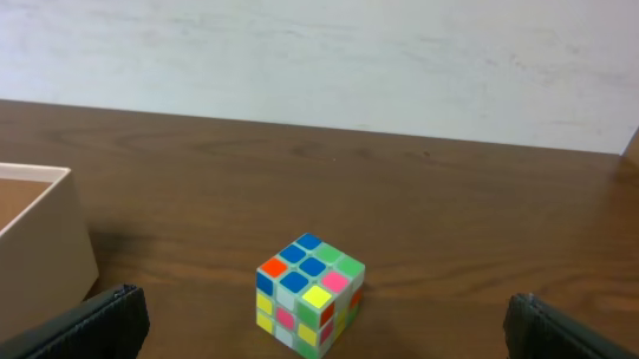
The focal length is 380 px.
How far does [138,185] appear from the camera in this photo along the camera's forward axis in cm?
42.6

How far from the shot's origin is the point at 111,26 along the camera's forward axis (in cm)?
53.4

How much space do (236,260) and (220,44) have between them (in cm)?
34.3

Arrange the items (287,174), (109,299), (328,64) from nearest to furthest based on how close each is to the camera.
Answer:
(109,299)
(287,174)
(328,64)

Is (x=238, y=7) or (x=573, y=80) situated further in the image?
(x=573, y=80)

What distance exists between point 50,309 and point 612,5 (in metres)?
0.73

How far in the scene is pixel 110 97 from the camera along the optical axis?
58.7 cm

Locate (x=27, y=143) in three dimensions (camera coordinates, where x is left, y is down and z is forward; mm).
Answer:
(368, -45, 482)

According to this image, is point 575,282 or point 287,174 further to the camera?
point 287,174

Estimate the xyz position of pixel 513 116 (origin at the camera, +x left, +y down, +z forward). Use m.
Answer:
(-0.313, -0.102, 0.613)

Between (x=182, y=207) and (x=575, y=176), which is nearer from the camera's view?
(x=182, y=207)

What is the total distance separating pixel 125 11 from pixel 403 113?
427 millimetres

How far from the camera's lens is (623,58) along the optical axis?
0.57 m

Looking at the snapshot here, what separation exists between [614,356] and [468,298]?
288 mm

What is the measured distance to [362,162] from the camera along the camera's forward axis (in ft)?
1.74

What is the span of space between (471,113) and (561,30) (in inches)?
6.57

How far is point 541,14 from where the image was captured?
21.13 inches

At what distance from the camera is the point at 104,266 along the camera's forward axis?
12.64 inches

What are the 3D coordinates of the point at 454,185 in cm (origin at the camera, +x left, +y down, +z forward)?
(-17.5, 0.8, 49.6)

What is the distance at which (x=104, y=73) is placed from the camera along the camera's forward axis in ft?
1.86

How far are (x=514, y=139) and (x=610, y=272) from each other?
0.994 feet

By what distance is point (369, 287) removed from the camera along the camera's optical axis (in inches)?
12.98

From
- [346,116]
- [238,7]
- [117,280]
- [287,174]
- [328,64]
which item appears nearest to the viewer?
[117,280]
